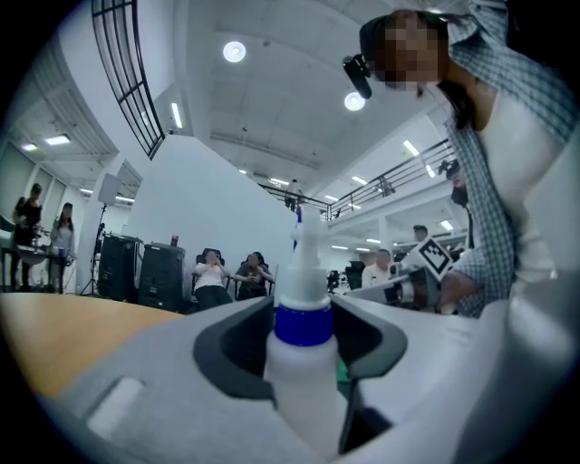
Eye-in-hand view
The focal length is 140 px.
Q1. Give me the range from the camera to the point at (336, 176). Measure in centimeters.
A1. 475.4 cm.

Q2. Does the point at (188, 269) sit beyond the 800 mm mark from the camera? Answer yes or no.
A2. Yes.

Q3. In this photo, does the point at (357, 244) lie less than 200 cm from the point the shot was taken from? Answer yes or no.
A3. No.

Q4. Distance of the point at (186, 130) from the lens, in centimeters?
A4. 314.9 cm.

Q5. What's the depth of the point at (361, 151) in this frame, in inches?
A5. 144.2 in.

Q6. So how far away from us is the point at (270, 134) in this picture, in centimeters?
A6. 423.7 cm.

